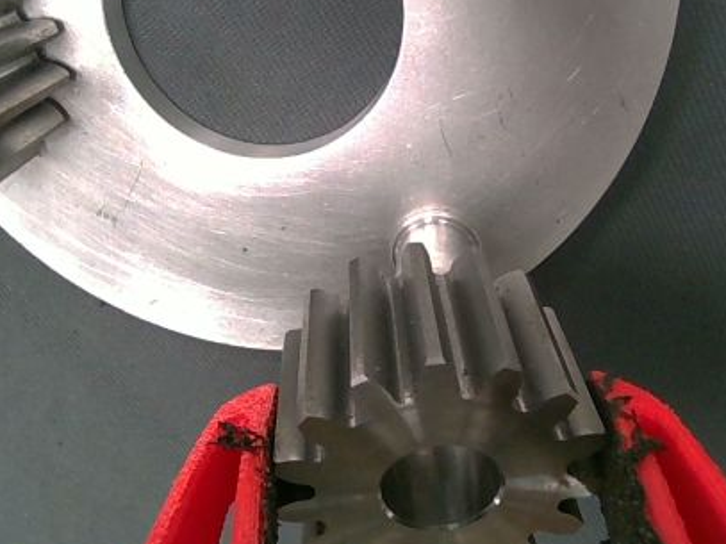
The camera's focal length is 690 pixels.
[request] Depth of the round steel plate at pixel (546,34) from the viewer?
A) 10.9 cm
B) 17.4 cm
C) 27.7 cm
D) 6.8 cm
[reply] A
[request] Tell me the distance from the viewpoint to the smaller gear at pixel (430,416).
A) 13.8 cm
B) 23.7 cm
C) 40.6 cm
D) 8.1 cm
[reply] D
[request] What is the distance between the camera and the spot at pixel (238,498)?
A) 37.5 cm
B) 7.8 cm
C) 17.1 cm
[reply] B
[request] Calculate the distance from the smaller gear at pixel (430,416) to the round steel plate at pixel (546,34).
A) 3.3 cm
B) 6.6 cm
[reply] B
